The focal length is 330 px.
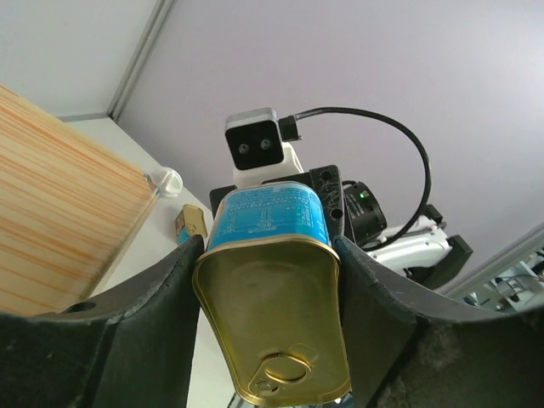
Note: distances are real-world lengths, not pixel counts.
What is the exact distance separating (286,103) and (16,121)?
62.0 centimetres

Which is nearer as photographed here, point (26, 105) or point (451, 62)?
point (26, 105)

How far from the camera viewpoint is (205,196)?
3.225ft

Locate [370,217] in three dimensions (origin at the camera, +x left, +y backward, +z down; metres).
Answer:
(-0.092, -0.318, 0.012)

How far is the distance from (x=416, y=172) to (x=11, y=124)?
0.75 m

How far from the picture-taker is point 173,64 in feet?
2.90

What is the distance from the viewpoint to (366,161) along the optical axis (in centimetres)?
80.7

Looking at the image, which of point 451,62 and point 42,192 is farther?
point 451,62

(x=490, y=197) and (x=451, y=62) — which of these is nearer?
(x=451, y=62)

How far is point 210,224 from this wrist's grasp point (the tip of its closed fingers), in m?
0.76

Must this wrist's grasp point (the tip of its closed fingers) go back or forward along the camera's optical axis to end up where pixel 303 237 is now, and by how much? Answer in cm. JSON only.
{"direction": "back", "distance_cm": 3.0}

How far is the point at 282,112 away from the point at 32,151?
0.63 m

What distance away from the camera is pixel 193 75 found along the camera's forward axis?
2.880 feet

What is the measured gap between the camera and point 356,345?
10.1 centimetres

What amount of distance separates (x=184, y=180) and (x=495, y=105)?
80.3cm

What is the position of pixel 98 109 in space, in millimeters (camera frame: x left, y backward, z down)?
(499, -928, -270)

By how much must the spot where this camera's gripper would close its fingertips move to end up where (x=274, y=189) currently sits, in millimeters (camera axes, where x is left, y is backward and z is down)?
(-2, -8, -26)

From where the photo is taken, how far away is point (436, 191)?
0.78 m

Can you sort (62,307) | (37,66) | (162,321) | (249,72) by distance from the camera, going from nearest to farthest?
(162,321), (62,307), (37,66), (249,72)

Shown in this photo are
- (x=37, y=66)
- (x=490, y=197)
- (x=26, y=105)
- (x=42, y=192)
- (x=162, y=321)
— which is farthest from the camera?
(x=490, y=197)

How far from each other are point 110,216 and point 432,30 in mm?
721

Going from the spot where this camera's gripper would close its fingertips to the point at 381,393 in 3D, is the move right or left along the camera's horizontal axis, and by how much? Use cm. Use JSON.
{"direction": "right", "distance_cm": 2.8}

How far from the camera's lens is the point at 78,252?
0.776 ft

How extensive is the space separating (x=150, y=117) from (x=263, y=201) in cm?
92.0

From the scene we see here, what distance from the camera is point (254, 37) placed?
799 mm

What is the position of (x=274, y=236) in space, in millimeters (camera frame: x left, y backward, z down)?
(0, -121, 12)

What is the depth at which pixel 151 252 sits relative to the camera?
0.69 metres
